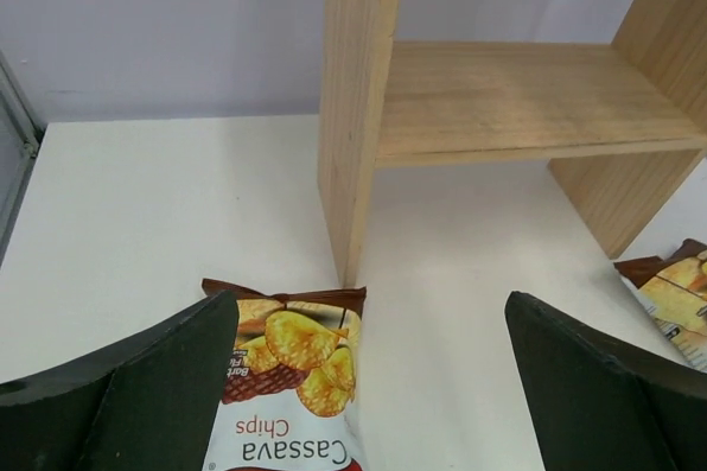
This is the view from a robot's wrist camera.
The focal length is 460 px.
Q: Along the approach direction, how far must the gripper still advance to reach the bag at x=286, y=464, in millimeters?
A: 21 millimeters
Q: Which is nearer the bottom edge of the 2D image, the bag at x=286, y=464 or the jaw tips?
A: the bag at x=286, y=464
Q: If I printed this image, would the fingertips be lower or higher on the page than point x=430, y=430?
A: higher
